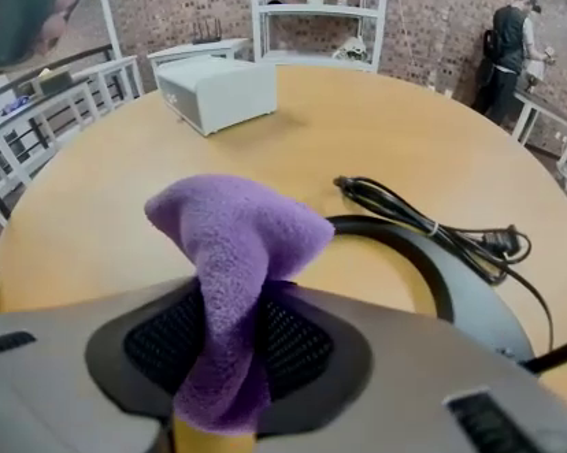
1. am i right that the spot at pixel x=330, y=152 is further from camera than the spot at pixel x=395, y=256
Yep.
2. Ranking the purple cloth @ x=238, y=241 and the spot at pixel x=347, y=140 by distance from the camera, which comes out farther? Tell me briefly.
Probably the spot at pixel x=347, y=140.
3. ok so the spot at pixel x=270, y=15 and the spot at pixel x=143, y=81, which one is further away from the camera in this shot
Tell me briefly.
the spot at pixel x=143, y=81
4. So which is further, the spot at pixel x=374, y=230 or the spot at pixel x=252, y=311? Tell me briefly.
That's the spot at pixel x=374, y=230.
5. Estimate the real-world distance between the purple cloth @ x=238, y=241 and the spot at pixel x=330, y=152. Use millimetres. A rough figure will do. Tell me briefly.
Roughly 209 mm.
